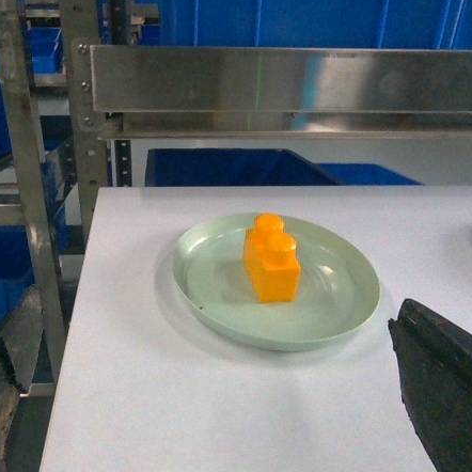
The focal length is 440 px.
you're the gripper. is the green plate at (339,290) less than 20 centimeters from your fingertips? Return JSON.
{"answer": false}
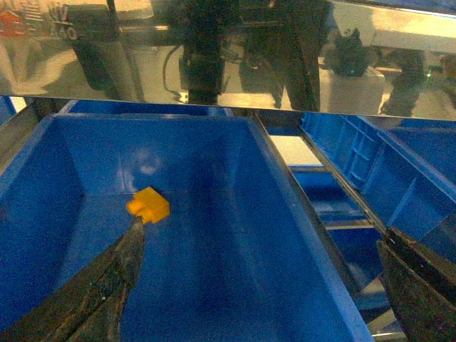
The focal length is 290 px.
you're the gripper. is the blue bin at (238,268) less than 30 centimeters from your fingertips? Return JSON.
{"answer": false}
